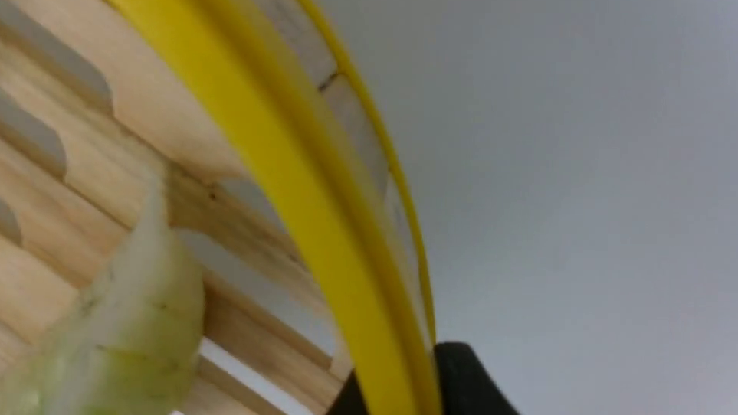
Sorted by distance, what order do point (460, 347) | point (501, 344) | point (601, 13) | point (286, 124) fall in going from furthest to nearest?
1. point (501, 344)
2. point (601, 13)
3. point (460, 347)
4. point (286, 124)

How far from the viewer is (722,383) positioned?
0.825 feet

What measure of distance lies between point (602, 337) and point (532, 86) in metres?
0.10

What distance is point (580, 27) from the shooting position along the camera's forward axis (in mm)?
221

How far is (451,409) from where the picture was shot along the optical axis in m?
0.09

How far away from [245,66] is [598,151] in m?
0.19

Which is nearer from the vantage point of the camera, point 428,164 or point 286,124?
point 286,124

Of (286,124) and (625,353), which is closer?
(286,124)

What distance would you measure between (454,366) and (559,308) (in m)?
0.16

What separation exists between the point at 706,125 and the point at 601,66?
1.61 inches

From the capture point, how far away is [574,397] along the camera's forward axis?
0.843 feet

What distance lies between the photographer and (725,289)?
24.2 cm

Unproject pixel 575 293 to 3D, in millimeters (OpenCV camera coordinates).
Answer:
(74, 31, 247)

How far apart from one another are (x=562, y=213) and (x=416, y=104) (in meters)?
0.06

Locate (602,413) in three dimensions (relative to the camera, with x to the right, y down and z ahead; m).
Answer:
(0.087, 0.077, 0.258)

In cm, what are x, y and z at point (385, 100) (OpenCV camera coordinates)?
(0.5, -3.6, 23.2)

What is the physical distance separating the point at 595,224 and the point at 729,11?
7.9cm

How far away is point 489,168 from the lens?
0.24 metres

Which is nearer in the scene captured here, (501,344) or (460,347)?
(460,347)

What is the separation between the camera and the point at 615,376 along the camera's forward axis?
0.25 meters

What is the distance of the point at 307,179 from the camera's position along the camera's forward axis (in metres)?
0.07

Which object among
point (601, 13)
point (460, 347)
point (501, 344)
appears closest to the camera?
point (460, 347)

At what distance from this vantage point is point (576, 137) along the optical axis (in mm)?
231
